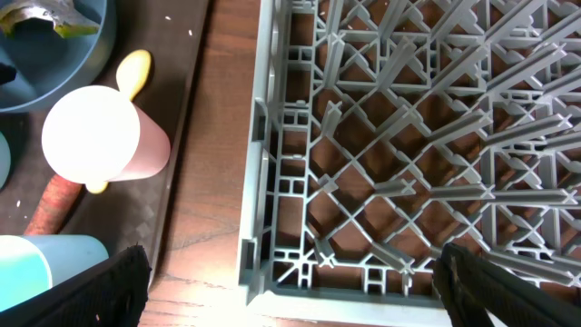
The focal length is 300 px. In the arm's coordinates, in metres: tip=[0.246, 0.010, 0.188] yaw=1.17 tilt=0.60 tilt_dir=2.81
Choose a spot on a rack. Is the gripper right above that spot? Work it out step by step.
Rack: at (261, 163)
Spot straight below the gripper: (297, 232)
Error right in the image ≈ -0.023 m
Error up in the image ≈ 0.052 m
Image right, in the arm's axes = (cos(yaw), sin(yaw)) = (cos(1.17), sin(1.17)) = (0.390, 0.921)
Image up, in the arm's axes = (-sin(yaw), cos(yaw)) = (-0.921, 0.390)
Move = error right × image right + error up × image up = -0.023 × (0.390, 0.921) + 0.052 × (-0.921, 0.390) = (-0.057, -0.001) m
Goal = tip + move = (0.246, 0.010) + (-0.057, -0.001) = (0.189, 0.009) m
Length of the move = √((-0.057)² + (-0.001)²) = 0.057 m
Lined up (within 0.02 m)? 0.057 ≥ 0.02, so no
